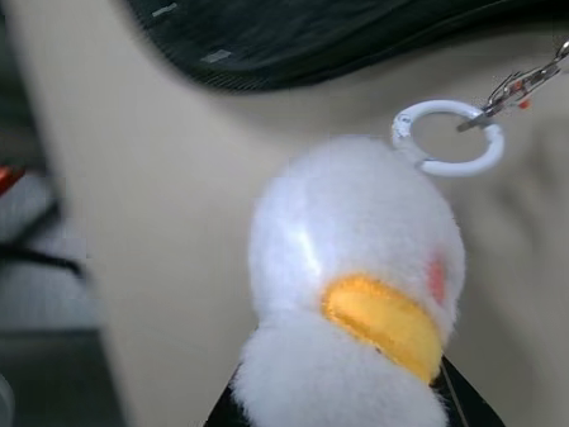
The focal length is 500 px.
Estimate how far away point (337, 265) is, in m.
0.07
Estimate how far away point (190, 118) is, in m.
0.14
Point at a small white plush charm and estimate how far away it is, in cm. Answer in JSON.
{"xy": [358, 247], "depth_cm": 6.9}
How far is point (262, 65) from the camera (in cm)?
12.9
